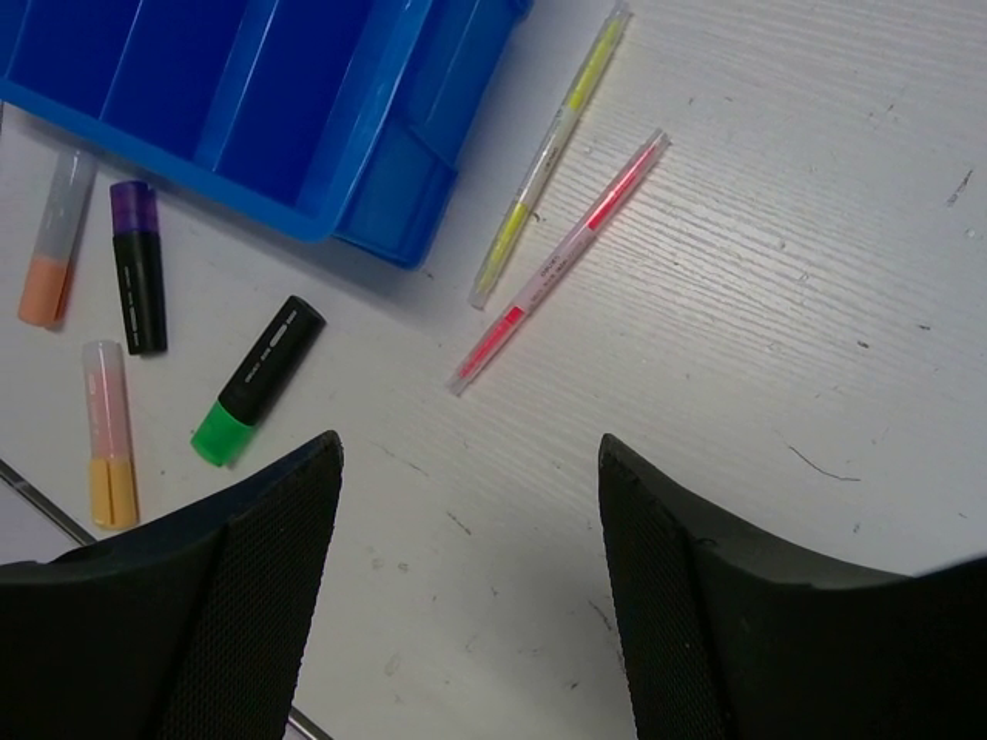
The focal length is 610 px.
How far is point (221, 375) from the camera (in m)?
0.35
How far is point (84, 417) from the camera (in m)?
0.39
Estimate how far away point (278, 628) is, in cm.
10.6
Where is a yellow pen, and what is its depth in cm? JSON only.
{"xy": [552, 154], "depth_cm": 28.2}
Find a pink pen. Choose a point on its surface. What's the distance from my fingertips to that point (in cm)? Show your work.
Where the fingertips would meet: at (468, 446), depth ≈ 14.9 cm
Pink pen: at (563, 255), depth ≈ 27.7 cm
Ahead = object depth − fingertip depth = 27.7 − 14.9 = 12.8 cm
Right of the fingertips ≈ 3.8 cm
Down from the fingertips ≈ -7.3 cm
Straight-line distance = √(ahead² + right² + down²) = √(12.8² + 3.8² + (-7.3)²) = 15.2 cm
